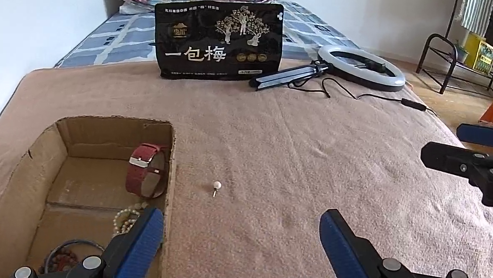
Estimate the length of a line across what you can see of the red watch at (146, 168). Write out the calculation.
Physical size ~ 5.5 cm
Edge pixels: (143, 198), (150, 143)
Apparent size = sqrt((150 - 143)**2 + (198 - 143)**2) = 55 px
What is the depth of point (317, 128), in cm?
40.2
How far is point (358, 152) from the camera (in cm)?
36.3
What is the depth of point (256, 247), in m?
0.24
